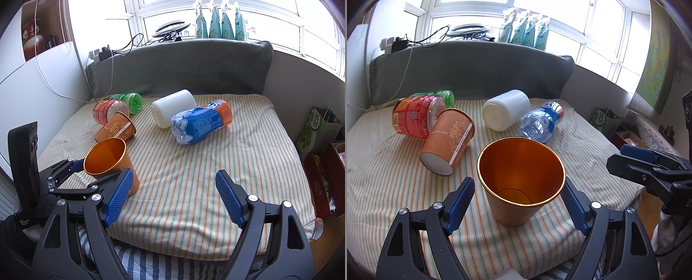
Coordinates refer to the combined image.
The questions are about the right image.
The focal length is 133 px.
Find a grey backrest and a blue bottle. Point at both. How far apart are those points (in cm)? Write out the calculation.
Grey backrest: pixel (476, 71), depth ≈ 38.0 cm
Blue bottle: pixel (541, 127), depth ≈ 22.7 cm
Offset across the image ≈ 27.4 cm
Depth offset = 38.0 - 22.7 = 15.3 cm
Straight-line distance = sqrt(offset across the image^2 + depth offset^2) = sqrt(27.4^2 + 15.3^2) = 31.4 cm
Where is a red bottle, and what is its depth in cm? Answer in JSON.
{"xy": [416, 116], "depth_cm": 16.8}
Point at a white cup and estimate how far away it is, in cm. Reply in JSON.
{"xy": [505, 113], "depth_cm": 24.2}
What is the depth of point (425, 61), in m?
0.286
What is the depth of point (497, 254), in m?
0.104
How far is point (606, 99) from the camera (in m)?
0.629
